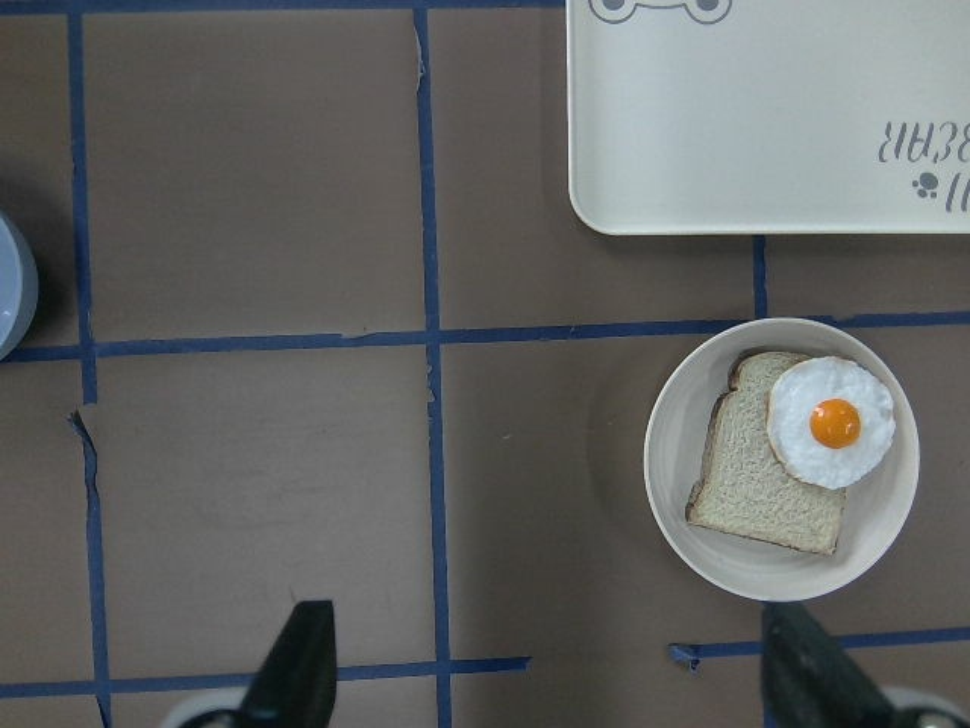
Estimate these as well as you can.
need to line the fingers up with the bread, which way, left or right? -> Right
